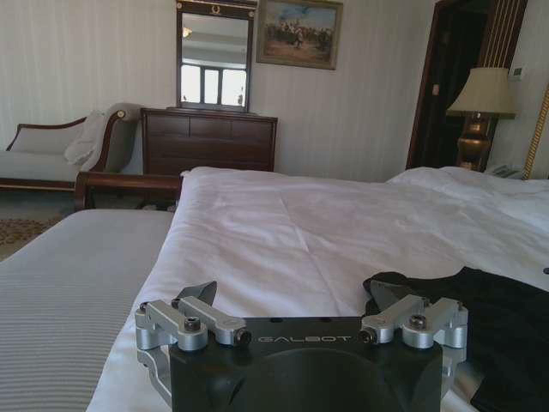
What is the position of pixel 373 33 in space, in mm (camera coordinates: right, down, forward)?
(980, -1782, 3356)

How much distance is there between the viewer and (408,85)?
11.648 ft

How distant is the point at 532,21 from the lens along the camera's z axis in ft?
7.432

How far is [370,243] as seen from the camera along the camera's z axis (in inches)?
31.34

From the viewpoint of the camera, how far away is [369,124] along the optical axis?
142.02 inches

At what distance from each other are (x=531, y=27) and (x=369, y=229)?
2390 millimetres

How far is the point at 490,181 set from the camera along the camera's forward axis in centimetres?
160.2

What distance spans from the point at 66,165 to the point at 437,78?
3.524 metres

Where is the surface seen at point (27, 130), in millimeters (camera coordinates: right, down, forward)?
(-2280, -745, 3075)

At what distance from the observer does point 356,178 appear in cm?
376.4

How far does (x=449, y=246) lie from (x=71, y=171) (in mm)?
2764

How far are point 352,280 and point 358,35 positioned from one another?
339.8 cm

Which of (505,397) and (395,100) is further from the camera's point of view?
(395,100)

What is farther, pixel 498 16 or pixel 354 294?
pixel 498 16

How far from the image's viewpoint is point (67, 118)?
317.7cm

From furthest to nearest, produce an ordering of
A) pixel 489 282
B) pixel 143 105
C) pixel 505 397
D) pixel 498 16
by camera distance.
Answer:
pixel 143 105, pixel 498 16, pixel 489 282, pixel 505 397

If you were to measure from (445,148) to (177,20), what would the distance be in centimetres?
294.2

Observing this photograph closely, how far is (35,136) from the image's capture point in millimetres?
3074

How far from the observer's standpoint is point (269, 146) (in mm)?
3048

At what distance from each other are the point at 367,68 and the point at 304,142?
0.984 meters

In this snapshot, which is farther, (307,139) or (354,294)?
(307,139)

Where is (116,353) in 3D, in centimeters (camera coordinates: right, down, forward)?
(-19.9, 17.7, 41.9)

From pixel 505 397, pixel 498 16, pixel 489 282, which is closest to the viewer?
pixel 505 397
